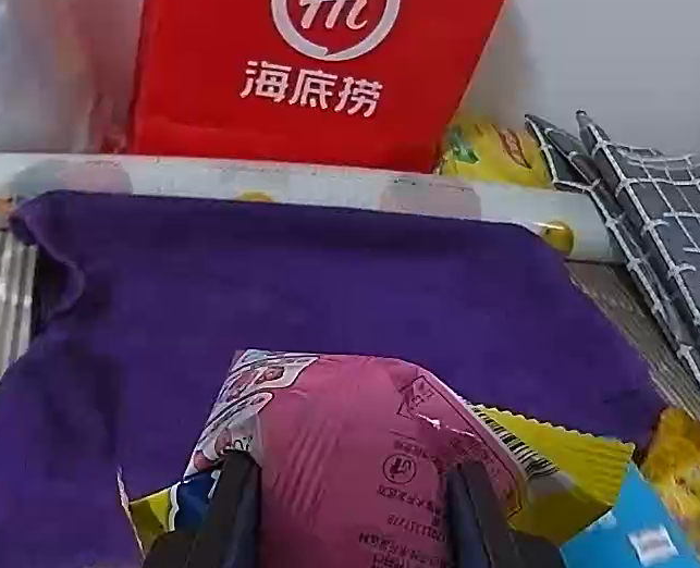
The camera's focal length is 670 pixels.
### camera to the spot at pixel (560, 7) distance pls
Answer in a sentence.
I'd estimate 573 millimeters.

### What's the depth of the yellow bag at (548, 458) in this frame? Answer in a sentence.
That's 131 millimeters.

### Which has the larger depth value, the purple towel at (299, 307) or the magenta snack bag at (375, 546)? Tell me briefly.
Probably the purple towel.

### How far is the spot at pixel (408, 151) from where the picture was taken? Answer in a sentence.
That's 492 millimeters.

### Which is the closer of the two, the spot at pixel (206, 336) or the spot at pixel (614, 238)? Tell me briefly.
Going with the spot at pixel (206, 336).

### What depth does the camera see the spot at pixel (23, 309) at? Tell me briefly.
Depth: 328 millimeters.

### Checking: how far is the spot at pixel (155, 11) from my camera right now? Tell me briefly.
382 millimeters from the camera.

